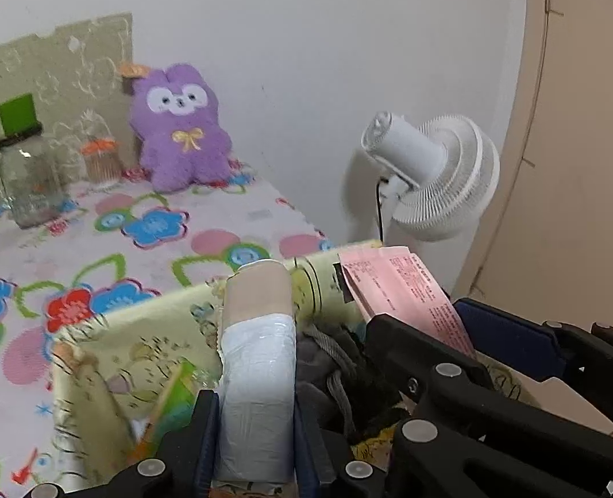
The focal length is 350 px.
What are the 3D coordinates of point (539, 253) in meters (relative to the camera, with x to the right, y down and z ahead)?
(0.740, -0.021, 0.947)

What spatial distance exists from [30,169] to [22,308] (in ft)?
0.672

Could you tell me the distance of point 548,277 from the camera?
0.923m

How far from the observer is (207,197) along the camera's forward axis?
464 millimetres

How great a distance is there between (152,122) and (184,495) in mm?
495

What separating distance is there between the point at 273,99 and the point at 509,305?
100.2 cm

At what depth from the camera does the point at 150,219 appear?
40.9 centimetres

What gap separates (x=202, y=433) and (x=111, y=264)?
0.306m

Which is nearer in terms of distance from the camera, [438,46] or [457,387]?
[457,387]

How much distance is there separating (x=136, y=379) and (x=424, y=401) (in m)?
0.153

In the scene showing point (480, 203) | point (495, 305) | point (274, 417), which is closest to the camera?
point (274, 417)

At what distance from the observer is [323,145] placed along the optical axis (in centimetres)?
74.6

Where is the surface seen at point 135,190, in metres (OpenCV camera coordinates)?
(-0.246, -0.093, 0.475)

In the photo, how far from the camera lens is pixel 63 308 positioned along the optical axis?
0.270m

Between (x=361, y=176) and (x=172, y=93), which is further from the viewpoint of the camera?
(x=361, y=176)

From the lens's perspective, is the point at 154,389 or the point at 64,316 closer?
the point at 154,389

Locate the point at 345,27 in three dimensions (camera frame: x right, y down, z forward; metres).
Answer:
(0.096, -0.454, 0.617)

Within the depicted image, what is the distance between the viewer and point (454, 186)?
616mm

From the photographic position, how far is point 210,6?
48.1cm

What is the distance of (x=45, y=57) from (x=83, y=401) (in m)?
0.548

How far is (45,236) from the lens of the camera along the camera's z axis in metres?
0.367

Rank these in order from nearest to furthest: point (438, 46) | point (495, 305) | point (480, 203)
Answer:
point (480, 203)
point (438, 46)
point (495, 305)

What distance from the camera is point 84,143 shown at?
49.1 cm
